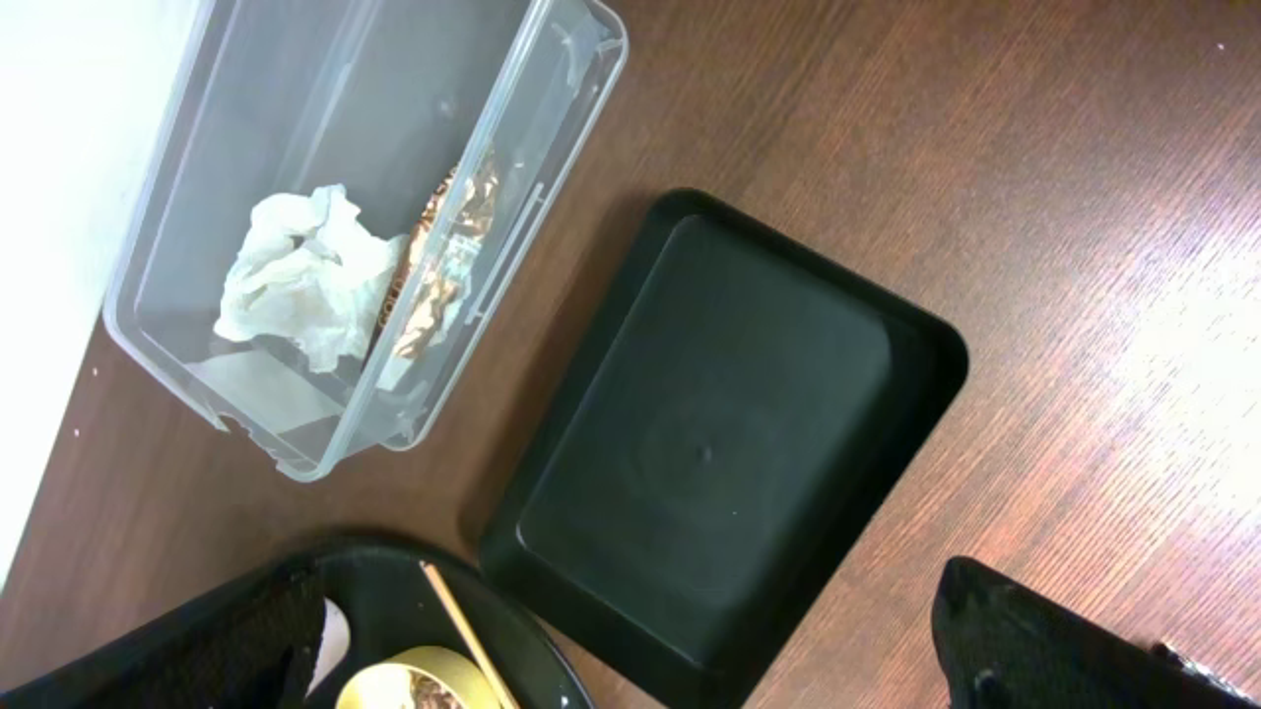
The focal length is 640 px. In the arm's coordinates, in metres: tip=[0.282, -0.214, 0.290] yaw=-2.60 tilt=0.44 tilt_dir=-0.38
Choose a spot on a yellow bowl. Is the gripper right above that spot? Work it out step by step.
Yellow bowl: at (426, 666)
Where the gripper would land: (767, 374)
Offset right in the picture ≈ -0.214 m
Offset up in the picture ≈ -0.198 m
Picture right, in the arm's axes = (cos(yaw), sin(yaw)) = (cos(-2.60), sin(-2.60)) = (-0.857, -0.516)
Picture up, in the arm's axes = (-sin(yaw), cos(yaw)) = (0.516, -0.857)
Move = offset right × picture right + offset up × picture up = -0.214 × (-0.857, -0.516) + (-0.198) × (0.516, -0.857) = (0.081, 0.280) m
Goal = tip + move = (0.282, -0.214) + (0.081, 0.280) = (0.363, 0.066) m
Distance to move = √(0.081² + 0.280²) = 0.291 m
Lined up (within 0.02 m)? 0.291 ≥ 0.02, so no
